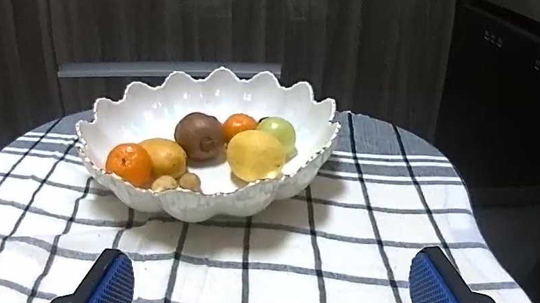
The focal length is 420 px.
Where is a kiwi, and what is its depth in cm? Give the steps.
Position in the image: (198, 132)
Endpoints: (199, 112), (199, 163)
Size in the image = 163 − 112 = 51 px
True size ≈ 5.6 cm
Distance = focal length × true size ÷ size in the image = 420 × 5.6 ÷ 51 = 46.1 cm
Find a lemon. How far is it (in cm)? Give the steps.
Position in the image: (255, 153)
Endpoints: (227, 156), (285, 156)
Size in the image = 285 − 227 = 58 px
True size ≈ 5.9 cm
Distance = focal length × true size ÷ size in the image = 420 × 5.9 ÷ 58 = 42.7 cm
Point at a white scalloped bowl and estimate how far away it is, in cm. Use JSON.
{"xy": [149, 110], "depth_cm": 52.5}
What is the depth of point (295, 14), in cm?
92.4
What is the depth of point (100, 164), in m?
0.408
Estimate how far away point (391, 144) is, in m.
0.538
